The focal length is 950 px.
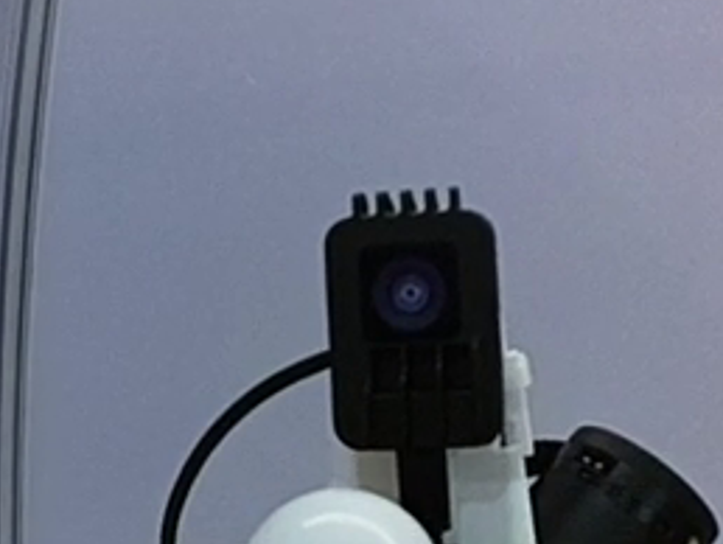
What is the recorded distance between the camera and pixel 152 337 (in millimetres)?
847

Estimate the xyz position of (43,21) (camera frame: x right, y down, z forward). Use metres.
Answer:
(-0.293, -0.237, 0.835)

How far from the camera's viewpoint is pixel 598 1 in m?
0.73

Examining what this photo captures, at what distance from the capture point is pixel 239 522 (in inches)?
33.17

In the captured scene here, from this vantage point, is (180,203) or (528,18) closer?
(528,18)

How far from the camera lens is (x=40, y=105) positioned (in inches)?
33.30

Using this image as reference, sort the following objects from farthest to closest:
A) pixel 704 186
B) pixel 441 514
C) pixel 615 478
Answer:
pixel 704 186 > pixel 615 478 > pixel 441 514

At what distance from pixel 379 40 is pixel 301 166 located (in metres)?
0.12

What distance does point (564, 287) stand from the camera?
0.76 meters

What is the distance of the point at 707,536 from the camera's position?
0.26 meters

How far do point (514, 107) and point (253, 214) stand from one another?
238 millimetres

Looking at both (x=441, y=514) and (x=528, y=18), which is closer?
(x=441, y=514)

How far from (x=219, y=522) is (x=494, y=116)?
43.6 centimetres

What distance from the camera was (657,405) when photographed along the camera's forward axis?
75.2 cm

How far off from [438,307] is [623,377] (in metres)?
0.59

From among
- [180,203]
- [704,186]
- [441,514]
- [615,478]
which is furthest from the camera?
[180,203]

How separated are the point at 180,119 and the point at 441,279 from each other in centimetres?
66.0

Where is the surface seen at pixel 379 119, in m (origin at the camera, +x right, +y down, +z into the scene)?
(0.015, -0.126, 0.782)

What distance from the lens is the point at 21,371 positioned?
2.882ft

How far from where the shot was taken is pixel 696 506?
25.5 cm

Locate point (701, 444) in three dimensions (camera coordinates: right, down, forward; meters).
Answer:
(0.282, 0.139, 0.745)

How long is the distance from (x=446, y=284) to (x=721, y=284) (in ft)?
1.96
